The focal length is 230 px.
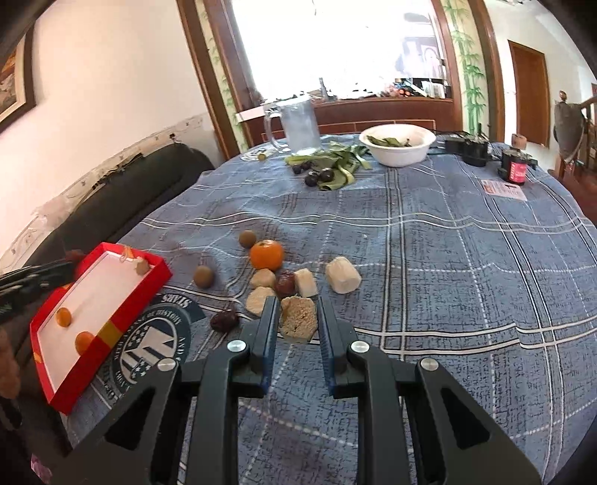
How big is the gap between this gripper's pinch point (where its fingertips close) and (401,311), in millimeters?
90

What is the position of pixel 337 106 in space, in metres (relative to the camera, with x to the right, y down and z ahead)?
(0.205, -0.682, 0.953)

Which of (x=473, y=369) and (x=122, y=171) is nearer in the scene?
(x=473, y=369)

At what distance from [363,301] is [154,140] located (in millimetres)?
1593

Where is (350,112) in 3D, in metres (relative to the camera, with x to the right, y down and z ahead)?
(0.266, -0.645, 0.951)

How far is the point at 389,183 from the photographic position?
315mm

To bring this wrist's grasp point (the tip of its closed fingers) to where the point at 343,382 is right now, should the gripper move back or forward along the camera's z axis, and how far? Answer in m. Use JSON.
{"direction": "back", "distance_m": 0.066}

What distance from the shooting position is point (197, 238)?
0.332 m

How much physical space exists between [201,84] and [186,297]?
5.172 ft

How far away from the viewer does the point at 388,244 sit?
224 mm

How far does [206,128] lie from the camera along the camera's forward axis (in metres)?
1.543

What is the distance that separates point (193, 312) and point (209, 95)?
1.574 m

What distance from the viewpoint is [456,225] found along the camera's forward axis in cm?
21.9

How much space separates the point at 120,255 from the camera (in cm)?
33.9

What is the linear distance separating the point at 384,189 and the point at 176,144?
133.5cm

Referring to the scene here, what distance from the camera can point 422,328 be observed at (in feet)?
0.473

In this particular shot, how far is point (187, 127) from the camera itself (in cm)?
139.5

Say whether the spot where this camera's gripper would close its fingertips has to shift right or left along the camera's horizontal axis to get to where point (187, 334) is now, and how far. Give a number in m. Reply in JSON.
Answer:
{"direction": "left", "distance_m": 0.106}

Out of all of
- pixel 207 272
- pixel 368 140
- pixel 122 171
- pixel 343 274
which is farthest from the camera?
pixel 122 171

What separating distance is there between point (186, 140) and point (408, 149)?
1.596 meters

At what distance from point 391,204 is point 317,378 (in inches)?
9.22

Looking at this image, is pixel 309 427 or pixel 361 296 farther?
pixel 361 296

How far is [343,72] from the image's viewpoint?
97.4 centimetres

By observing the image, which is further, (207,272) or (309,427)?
(207,272)

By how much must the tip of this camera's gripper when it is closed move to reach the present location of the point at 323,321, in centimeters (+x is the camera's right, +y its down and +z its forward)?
(1.1, -0.5, -3.7)

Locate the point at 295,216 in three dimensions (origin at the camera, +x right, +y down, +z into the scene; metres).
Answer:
(-0.001, -0.041, 0.311)

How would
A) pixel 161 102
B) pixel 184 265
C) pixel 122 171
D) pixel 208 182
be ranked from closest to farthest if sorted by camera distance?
pixel 184 265 < pixel 208 182 < pixel 122 171 < pixel 161 102
